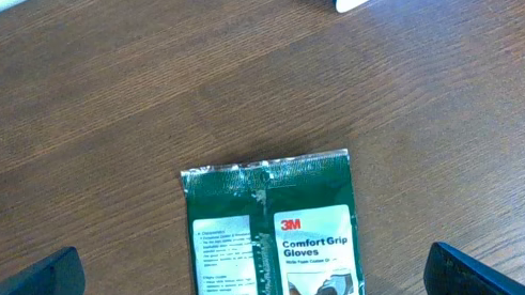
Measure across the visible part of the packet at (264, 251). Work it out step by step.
Real size ~ 13.5 cm
Opposite edges: (192, 260), (357, 241)
Size in pixels = sqrt((357 - 192)**2 + (260 - 241)**2) = 166 px
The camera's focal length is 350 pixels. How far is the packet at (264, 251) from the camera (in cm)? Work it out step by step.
Distance = focal length * real size / size in pixels = 350 * 13.5 / 166 = 28.5 cm
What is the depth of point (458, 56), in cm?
32.6
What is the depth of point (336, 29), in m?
0.329
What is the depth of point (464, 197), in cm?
30.7
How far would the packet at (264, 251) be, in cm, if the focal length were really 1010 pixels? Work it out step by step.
Distance = focal length * real size / size in pixels = 1010 * 13.5 / 166 = 82.1 cm
